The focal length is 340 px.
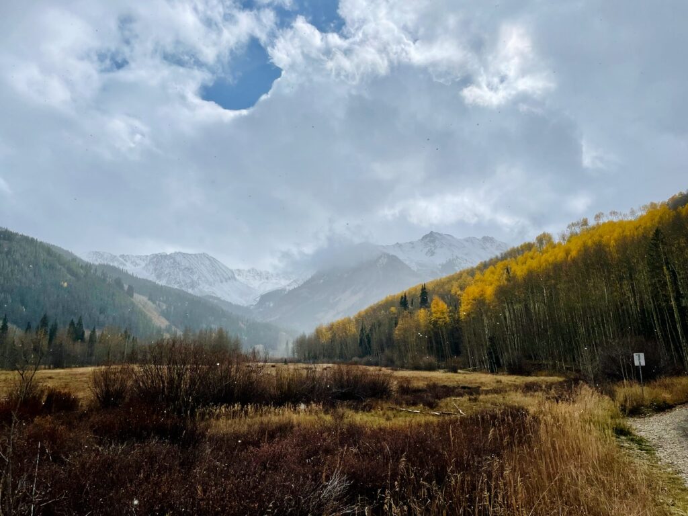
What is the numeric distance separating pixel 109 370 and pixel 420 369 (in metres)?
53.0

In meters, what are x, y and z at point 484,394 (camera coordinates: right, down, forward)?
(9.46, 9.19, 23.30)

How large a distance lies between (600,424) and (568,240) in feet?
251

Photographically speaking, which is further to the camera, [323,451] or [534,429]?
[534,429]

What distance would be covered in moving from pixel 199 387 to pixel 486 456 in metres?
10.7

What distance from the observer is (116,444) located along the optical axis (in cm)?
633

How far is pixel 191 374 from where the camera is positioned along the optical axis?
1264 cm

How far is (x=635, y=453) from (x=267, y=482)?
965 cm

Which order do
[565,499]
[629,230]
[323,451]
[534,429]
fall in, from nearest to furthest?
[565,499] → [323,451] → [534,429] → [629,230]

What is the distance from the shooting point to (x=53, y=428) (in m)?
6.96

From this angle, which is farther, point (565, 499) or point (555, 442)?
point (555, 442)

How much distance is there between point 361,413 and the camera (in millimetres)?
14773

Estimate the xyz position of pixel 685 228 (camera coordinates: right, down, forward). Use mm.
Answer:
(33763, -2955, 34094)

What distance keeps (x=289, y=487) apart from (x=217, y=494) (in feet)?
3.02

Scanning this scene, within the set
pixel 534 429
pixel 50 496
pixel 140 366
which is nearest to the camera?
pixel 50 496

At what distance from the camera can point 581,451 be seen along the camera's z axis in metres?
6.87

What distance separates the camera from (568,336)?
4325 cm

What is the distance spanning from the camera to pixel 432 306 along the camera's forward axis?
69.4m

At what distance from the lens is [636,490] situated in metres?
5.35

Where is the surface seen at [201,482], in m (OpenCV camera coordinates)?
(-1.74, 2.75, 4.21)

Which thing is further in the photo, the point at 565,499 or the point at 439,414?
the point at 439,414

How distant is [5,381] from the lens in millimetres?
23938

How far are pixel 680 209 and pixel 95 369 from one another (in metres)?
60.1
